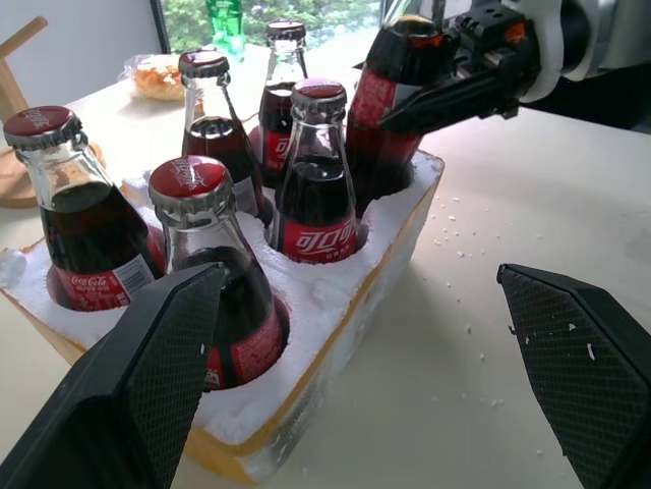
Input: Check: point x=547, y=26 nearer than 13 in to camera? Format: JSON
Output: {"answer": true}
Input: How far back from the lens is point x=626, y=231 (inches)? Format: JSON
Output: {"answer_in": 16.0}
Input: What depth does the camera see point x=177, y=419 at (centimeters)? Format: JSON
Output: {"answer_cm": 7.2}
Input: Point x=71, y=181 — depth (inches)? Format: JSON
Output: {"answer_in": 7.0}
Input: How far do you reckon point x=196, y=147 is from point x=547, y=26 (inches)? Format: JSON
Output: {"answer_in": 8.3}
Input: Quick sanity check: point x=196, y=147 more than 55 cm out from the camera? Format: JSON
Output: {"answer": false}
